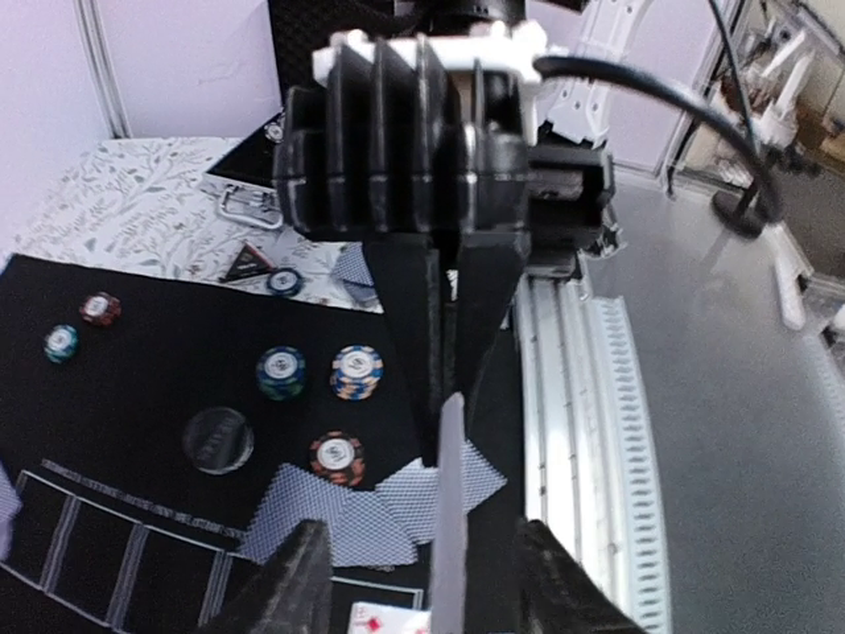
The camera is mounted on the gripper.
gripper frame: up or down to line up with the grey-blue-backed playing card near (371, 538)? down
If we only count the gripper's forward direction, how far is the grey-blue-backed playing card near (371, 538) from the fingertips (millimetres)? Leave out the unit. 143
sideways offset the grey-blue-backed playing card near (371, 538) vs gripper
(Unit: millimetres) left: 36
